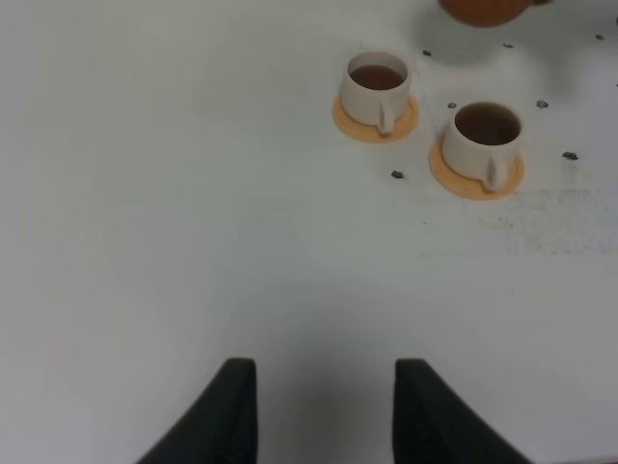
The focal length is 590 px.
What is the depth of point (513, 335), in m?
0.40
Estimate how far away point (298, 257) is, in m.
0.44
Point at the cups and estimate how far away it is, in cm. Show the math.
Position in the image: (377, 86)
Edge pixels: (358, 122), (392, 54)
Size in the image = √((392 - 358)² + (122 - 54)²) = 76 px
True size ≈ 6.5 cm
Distance = focal length × true size / size in the image = 590 × 6.5 / 76 = 50.5 cm
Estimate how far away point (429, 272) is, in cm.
43.3
